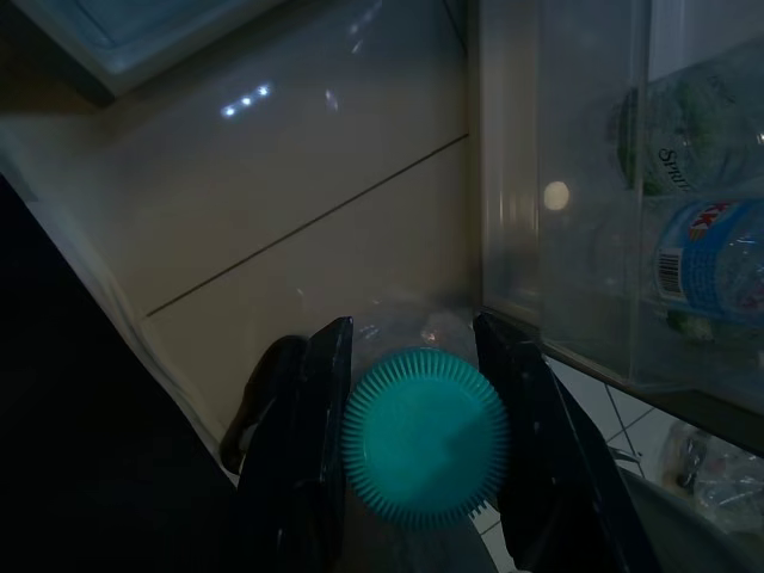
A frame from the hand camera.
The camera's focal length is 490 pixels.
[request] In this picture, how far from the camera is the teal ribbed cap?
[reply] 0.079 m.
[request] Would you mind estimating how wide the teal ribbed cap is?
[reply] 0.027 m.
